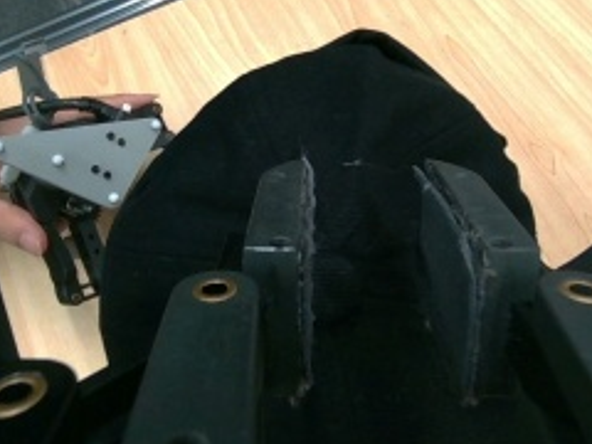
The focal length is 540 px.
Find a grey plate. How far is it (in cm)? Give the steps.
Pixel: (75, 164)
Opposite edges: (73, 127), (80, 196)
Span in pixels = sqrt((80 - 73)^2 + (196 - 127)^2) = 69 px
True span: about 3.7 cm
Distance = focal length * true span / span in pixels = 540 * 3.7 / 69 = 29.0 cm
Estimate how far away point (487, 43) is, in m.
0.48
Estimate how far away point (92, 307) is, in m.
0.38
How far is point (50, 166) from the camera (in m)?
0.28
